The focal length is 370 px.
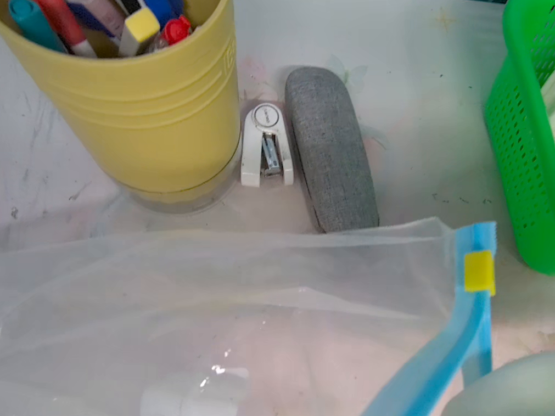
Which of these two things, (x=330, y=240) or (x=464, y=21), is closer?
(x=330, y=240)

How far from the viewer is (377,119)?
37.4 centimetres

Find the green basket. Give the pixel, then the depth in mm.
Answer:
(506,140), 322 mm

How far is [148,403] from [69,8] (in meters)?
0.232

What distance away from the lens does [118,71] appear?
7.50 inches

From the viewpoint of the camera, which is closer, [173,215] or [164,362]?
[164,362]

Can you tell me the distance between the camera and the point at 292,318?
0.961ft

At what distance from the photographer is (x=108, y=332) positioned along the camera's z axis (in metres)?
0.287

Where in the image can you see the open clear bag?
(110, 322)

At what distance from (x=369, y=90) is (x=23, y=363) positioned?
1.181 feet

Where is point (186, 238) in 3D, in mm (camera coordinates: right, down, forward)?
(-71, 26, 316)

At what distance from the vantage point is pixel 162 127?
0.227 metres

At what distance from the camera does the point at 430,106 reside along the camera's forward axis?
38.3 cm

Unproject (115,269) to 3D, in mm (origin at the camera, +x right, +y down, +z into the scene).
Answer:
(-121, 47, 306)

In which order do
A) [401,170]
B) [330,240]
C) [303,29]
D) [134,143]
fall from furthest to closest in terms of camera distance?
[303,29] > [401,170] > [330,240] > [134,143]

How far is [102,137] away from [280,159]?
5.38 inches

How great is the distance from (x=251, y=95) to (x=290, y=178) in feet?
0.308

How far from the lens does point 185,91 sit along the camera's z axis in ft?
0.710

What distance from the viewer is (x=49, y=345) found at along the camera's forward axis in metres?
0.283
